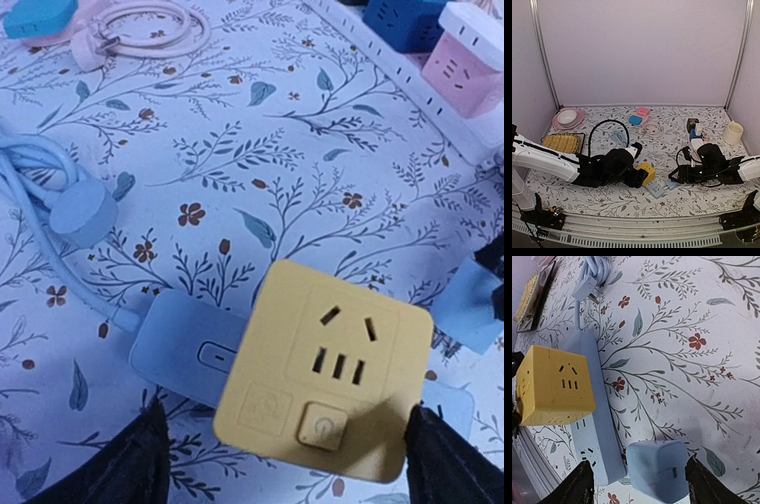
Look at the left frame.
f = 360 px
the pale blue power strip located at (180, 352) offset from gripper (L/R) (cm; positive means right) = -5
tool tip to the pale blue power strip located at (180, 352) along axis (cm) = 5
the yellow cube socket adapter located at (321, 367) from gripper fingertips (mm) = 20
